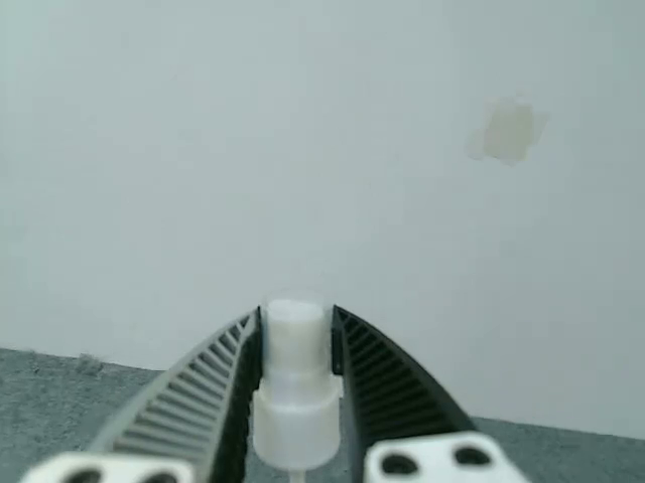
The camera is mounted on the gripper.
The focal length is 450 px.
Looking at this photo, what's the depth of the spot at x=323, y=158?
A. 79.4 inches
B. 18.0 inches
C. 37.8 inches
B. 18.0 inches
In this image, which is closer: the spot at x=191, y=424 or the spot at x=104, y=266?
A. the spot at x=191, y=424
B. the spot at x=104, y=266
A. the spot at x=191, y=424
The spot at x=63, y=293 — depth?
A. 8.2 inches
B. 13.1 inches
C. 33.4 inches
D. 20.9 inches
D. 20.9 inches
Would you say the spot at x=9, y=341 sits under 40 inches away from the camera?
A. Yes
B. No
A. Yes
I want to know how far the spot at x=436, y=192 is from the camera.
A. 8.5 inches
B. 18.2 inches
B. 18.2 inches
what is distance of the spot at x=547, y=88 to the camera
A. 30.7 inches
B. 59.2 inches
C. 15.9 inches
D. 8.2 inches
C. 15.9 inches
